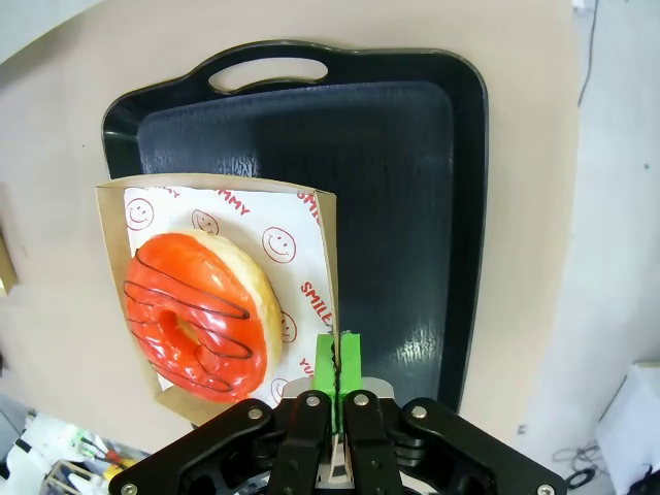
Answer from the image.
| estimated depth of the surface at [634, 254] | 106.5 centimetres |
| the surface at [630, 238] vs the surface at [586, 35] nearer | The surface at [586, 35] |
| the surface at [80, 212] depth estimate | 32.2 centimetres |
| the surface at [525, 283] camera depth | 28.0 centimetres |
| the surface at [405, 46]/the surface at [522, 310] farther from lens | The surface at [522, 310] |
| the surface at [405, 46] → the surface at [525, 283] length | 20.6 centimetres |
| Euclidean the surface at [630, 238]–the surface at [634, 254] | 7.4 centimetres |
